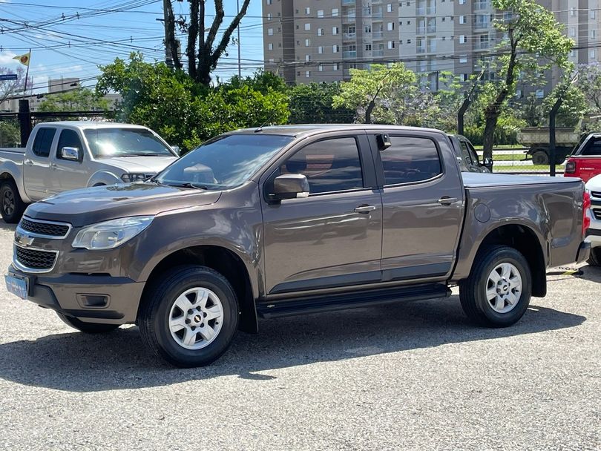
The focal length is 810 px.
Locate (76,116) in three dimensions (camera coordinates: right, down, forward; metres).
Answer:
(-7.11, -3.44, 25.80)

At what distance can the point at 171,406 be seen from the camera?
522cm

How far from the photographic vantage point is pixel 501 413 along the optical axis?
5.15 metres

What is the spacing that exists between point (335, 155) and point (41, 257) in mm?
2523

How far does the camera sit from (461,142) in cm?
1609

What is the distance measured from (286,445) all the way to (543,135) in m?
37.6

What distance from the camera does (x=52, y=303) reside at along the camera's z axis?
5859mm

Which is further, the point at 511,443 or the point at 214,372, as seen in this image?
the point at 214,372

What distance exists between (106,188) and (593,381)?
163 inches

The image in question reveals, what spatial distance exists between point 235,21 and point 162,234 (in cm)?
1445

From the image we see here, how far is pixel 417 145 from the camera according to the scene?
7441 mm

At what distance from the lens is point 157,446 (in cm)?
451

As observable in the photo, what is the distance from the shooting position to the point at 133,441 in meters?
4.59

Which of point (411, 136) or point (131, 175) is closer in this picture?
point (411, 136)

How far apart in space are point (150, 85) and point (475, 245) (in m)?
11.2

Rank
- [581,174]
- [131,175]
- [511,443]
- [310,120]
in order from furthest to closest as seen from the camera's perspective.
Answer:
1. [310,120]
2. [581,174]
3. [131,175]
4. [511,443]

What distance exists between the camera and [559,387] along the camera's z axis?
18.8 feet

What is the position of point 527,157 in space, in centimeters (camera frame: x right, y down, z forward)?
(1224, -367, 4400)

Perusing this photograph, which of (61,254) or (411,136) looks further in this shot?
(411,136)

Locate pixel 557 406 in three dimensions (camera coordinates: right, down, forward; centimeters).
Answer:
(168, 118, 532)

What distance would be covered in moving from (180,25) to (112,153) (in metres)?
8.77

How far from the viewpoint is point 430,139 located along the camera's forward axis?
24.7ft

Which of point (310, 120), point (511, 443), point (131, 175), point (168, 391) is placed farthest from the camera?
point (310, 120)
